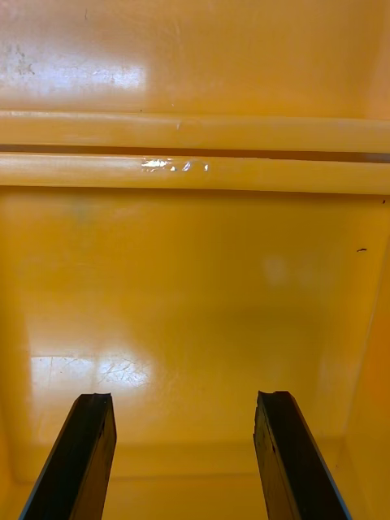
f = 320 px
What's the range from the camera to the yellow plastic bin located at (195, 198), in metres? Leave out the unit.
0.218
